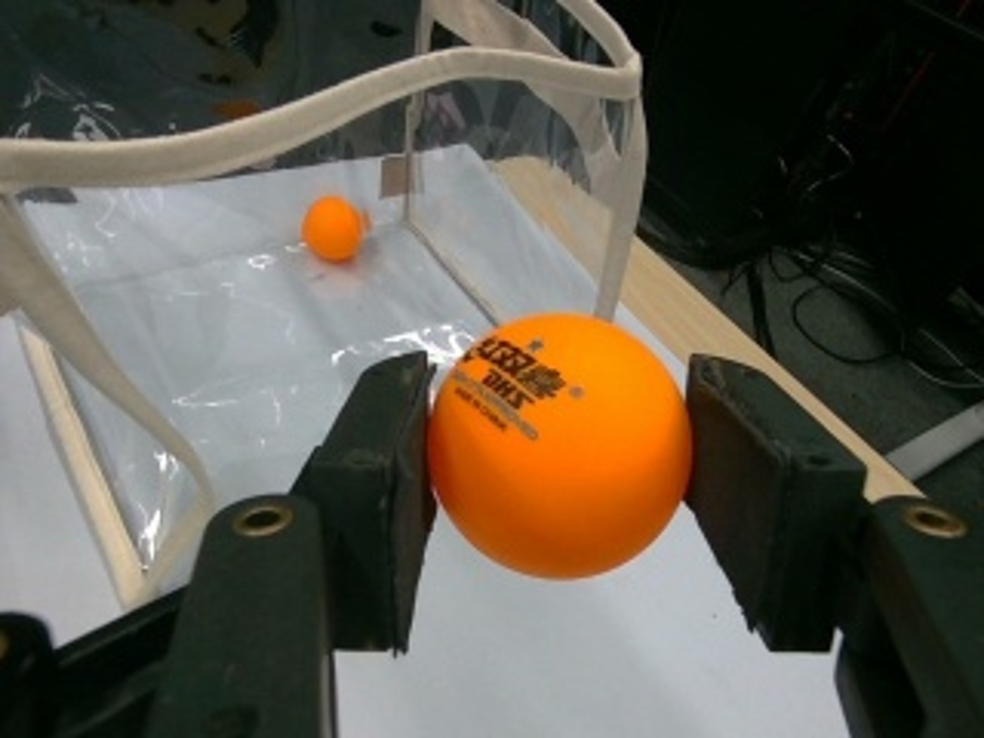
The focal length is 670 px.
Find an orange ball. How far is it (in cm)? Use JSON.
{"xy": [333, 226], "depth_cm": 41.7}
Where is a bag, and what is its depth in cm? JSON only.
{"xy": [142, 167], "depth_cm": 14.5}
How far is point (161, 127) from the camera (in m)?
0.365
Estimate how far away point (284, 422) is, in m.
0.345
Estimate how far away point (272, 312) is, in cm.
39.7
